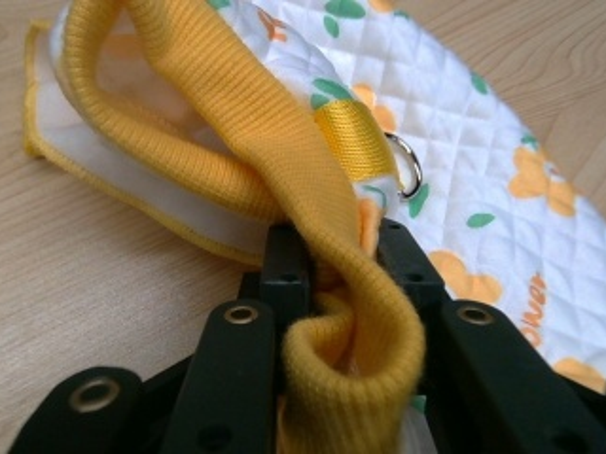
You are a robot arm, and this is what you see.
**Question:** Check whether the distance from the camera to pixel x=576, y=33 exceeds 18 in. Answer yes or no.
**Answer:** No

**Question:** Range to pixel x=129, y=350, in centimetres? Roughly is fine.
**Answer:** Around 12 cm

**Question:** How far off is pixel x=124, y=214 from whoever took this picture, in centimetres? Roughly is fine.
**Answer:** Around 14 cm

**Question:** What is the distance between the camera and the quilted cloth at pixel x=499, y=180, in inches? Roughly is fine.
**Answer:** Around 5 in

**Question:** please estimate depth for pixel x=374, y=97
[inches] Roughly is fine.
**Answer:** Around 6 in

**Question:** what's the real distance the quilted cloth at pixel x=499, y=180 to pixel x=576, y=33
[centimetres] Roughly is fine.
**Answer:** Around 17 cm

